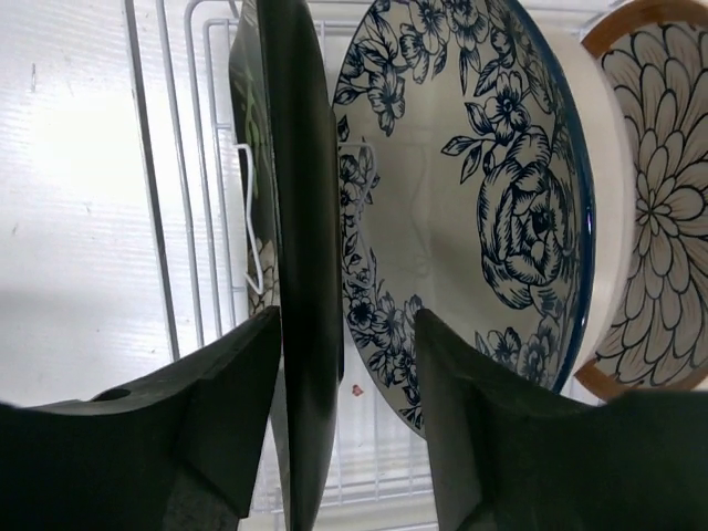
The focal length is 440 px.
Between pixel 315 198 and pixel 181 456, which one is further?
pixel 315 198

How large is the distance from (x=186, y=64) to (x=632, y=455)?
32.3cm

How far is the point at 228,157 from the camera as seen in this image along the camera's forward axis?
0.995 feet

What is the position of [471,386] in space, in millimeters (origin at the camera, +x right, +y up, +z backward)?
(20, -23, -81)

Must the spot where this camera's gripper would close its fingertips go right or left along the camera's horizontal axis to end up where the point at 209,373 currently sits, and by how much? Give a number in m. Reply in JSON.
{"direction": "left", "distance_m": 0.025}

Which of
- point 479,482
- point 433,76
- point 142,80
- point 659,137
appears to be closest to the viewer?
point 479,482

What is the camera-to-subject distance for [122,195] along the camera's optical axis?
29.8 centimetres

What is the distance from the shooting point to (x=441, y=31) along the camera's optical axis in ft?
0.590

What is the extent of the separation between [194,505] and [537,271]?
12.5 centimetres

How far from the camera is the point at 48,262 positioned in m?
0.301

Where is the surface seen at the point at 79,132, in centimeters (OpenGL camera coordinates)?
(-18.9, 8.7, -28.5)

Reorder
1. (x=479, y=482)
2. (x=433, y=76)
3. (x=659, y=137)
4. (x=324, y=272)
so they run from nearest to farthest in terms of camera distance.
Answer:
(x=479, y=482) < (x=324, y=272) < (x=433, y=76) < (x=659, y=137)

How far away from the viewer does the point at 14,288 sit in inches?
11.88

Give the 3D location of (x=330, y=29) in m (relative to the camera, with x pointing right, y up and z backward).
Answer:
(-0.023, 0.159, -0.294)

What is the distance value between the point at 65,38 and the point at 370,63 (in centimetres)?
19.8

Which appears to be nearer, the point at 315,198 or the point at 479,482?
the point at 479,482

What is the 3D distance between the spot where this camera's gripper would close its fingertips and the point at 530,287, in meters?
0.067

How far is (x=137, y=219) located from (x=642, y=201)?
1.054 ft

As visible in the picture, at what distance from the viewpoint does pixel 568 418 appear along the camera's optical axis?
0.043 meters

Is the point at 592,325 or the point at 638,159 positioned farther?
the point at 638,159

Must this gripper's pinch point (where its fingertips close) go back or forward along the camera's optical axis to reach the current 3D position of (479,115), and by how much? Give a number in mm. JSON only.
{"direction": "forward", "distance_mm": 22}

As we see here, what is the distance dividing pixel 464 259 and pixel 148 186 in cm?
22.6

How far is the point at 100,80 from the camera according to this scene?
0.280m

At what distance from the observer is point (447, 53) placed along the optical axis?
0.597 ft

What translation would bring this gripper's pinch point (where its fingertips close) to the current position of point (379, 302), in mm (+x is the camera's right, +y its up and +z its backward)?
(16, -7, -130)

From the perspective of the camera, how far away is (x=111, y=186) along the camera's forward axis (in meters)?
0.296

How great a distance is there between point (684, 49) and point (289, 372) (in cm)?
22.2
